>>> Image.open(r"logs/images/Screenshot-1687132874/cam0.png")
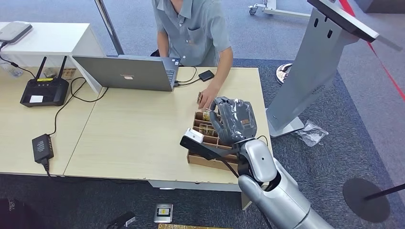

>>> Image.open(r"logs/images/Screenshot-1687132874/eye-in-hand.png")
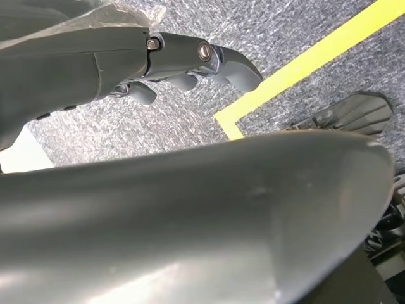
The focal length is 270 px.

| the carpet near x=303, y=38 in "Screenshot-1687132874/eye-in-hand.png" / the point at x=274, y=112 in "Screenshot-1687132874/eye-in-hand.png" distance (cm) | 17.5 |
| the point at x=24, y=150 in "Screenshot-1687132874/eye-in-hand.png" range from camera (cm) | 131.2 |
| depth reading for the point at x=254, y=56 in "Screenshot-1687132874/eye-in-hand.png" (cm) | 66.1 |
